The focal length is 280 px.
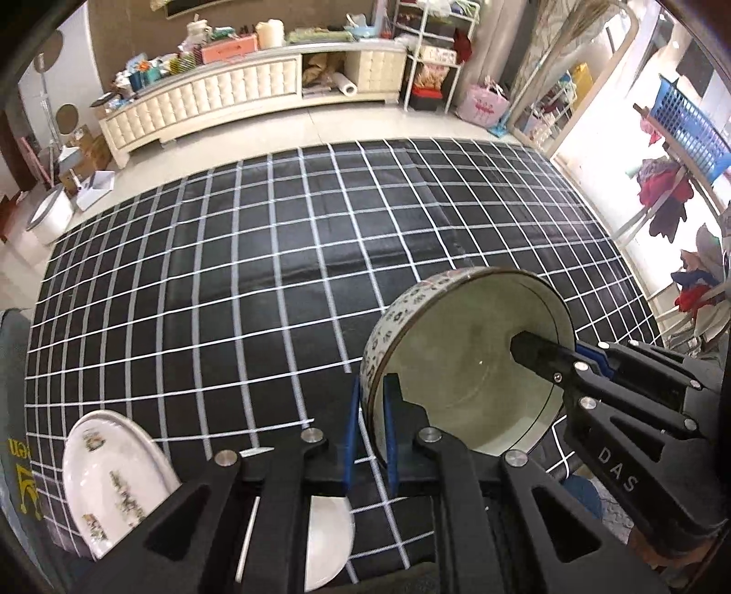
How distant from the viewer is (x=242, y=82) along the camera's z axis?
3.034 feet

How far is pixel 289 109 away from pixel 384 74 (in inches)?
21.82

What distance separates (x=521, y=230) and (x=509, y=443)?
337 mm

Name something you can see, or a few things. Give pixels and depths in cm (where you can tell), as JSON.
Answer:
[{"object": "floral plate", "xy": [110, 480]}, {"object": "checked cloth", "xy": [256, 293], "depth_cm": 27.7}, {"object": "bowl", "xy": [462, 366], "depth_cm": 13.9}]

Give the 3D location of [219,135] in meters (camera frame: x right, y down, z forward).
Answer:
(-0.769, -0.875, 1.080)

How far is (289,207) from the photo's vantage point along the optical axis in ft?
1.098

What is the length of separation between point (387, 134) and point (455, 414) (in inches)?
53.69

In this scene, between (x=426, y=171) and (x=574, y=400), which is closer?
(x=574, y=400)

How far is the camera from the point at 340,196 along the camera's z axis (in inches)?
13.83

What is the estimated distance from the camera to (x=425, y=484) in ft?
0.201

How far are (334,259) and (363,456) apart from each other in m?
0.205

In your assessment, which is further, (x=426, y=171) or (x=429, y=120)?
(x=429, y=120)

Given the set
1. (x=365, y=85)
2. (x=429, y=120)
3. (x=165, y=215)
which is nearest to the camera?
(x=165, y=215)

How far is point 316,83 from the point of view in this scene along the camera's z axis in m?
1.177

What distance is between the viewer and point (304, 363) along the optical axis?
0.251 m

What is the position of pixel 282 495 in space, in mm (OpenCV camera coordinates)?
(-20, 43, 51)

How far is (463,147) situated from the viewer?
453 millimetres

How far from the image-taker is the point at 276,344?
0.256 metres
